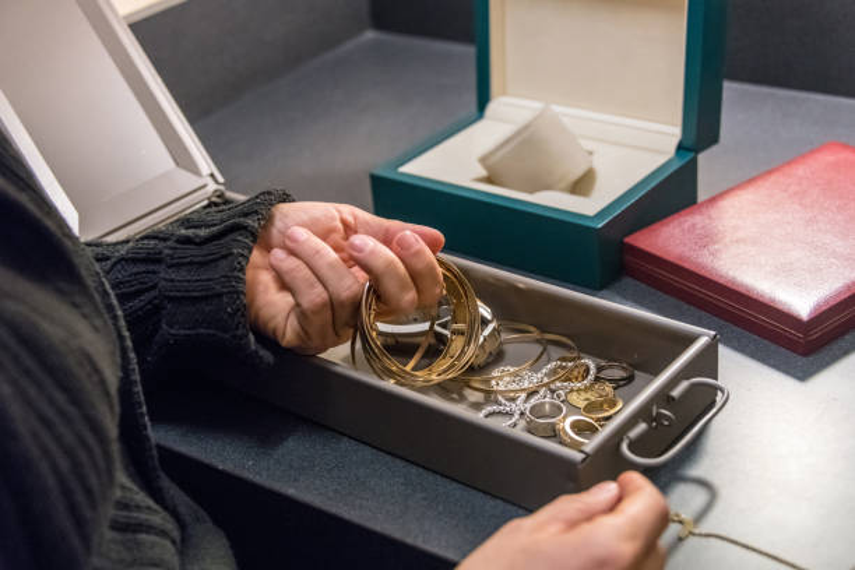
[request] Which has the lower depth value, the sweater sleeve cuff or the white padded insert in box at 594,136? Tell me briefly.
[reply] The closer one is the sweater sleeve cuff.
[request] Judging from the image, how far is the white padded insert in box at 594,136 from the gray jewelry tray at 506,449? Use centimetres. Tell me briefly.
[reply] Straight line: 38.7 centimetres.
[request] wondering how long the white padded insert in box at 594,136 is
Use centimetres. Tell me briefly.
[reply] I'd say 19.1 centimetres.
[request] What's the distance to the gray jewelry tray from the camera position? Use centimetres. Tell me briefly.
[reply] Roughly 75.0 centimetres from the viewpoint.
